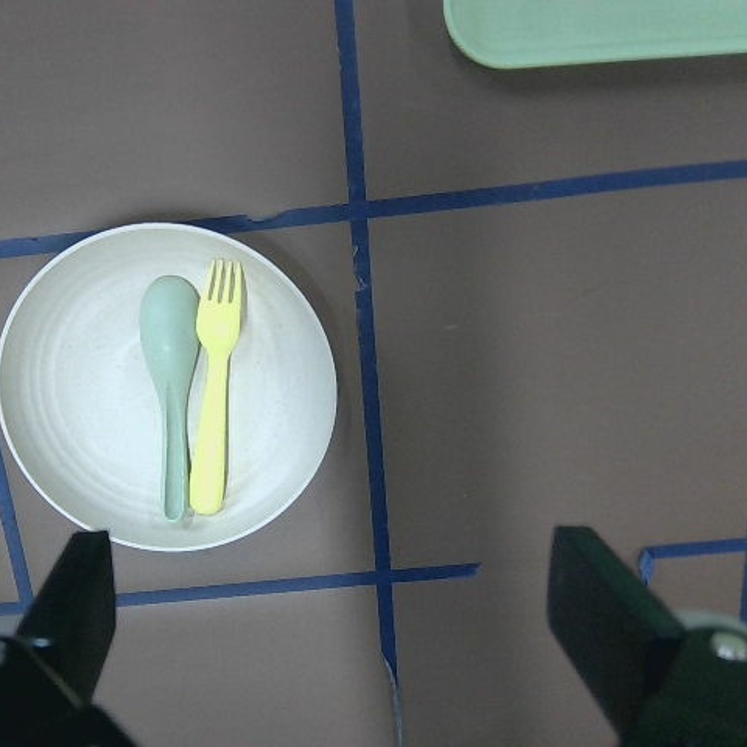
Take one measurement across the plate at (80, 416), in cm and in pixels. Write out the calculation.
True size ≈ 19.8 cm
Opposite edges: (164, 224), (164, 550)
Apparent size = 550 - 224 = 326 px
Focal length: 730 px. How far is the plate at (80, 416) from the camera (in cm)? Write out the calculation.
Distance from the camera = focal length × true size / apparent size = 730 × 19.8 / 326 = 44.3 cm
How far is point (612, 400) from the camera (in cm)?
44.5
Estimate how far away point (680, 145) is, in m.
0.41
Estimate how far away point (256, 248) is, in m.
0.43
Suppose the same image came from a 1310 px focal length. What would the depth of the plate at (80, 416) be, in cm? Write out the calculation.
Distance from the camera = focal length × true size / apparent size = 1310 × 19.8 / 326 = 79.6 cm
